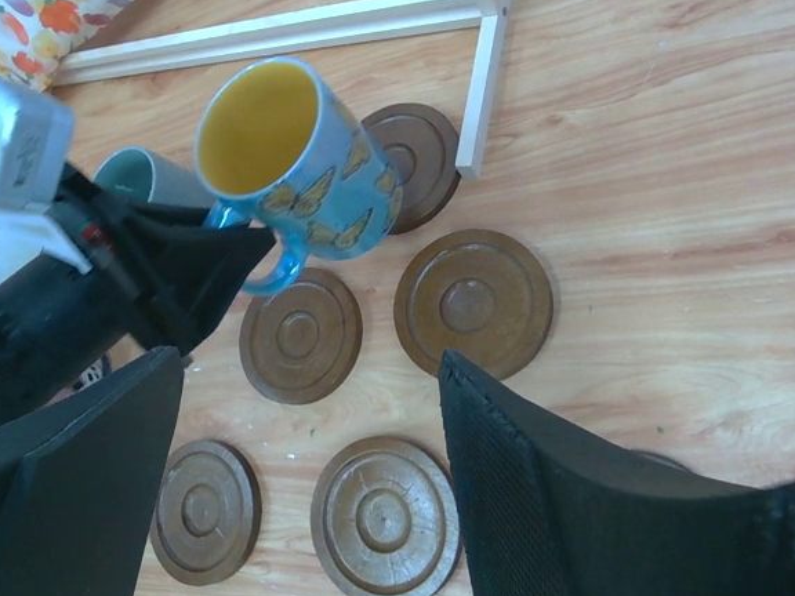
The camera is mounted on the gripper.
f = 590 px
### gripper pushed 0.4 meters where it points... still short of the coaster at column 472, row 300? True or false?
false

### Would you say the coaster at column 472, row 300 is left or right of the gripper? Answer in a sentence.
I'm going with right.

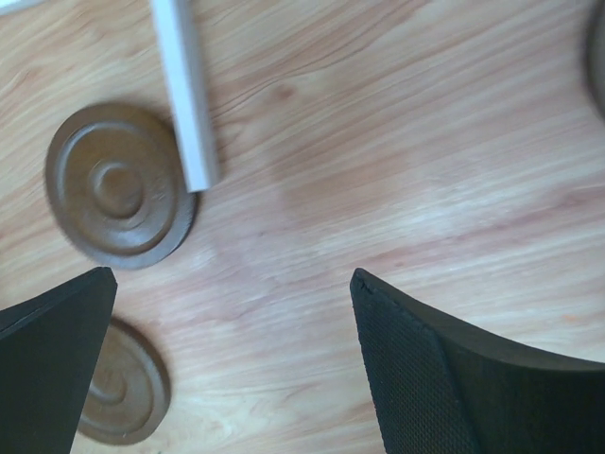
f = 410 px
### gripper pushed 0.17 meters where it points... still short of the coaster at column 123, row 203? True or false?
false

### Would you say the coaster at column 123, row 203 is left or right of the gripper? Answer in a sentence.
I'm going with left.

